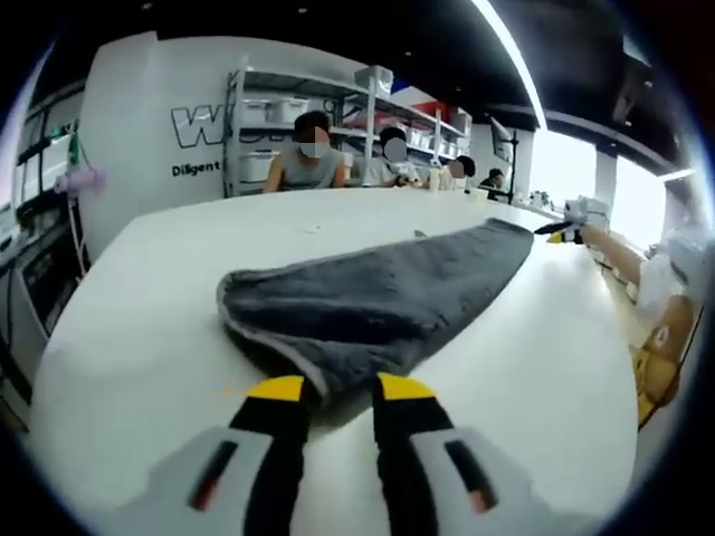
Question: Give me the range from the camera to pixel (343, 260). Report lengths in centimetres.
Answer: Pixel (343, 260) has a depth from the camera of 26.6cm.

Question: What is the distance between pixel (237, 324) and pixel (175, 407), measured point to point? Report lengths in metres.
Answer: Measured in 3D, the distance from pixel (237, 324) to pixel (175, 407) is 0.079m.

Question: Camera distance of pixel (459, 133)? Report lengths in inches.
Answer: The camera sees pixel (459, 133) at a depth of 152.4in.

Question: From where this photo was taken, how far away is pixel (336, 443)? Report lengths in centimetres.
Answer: Pixel (336, 443) is at a depth of 10.2cm.

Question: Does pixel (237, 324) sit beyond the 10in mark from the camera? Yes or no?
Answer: no

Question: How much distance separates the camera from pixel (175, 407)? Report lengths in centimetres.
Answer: The distance between the lens and pixel (175, 407) is 10.2cm.

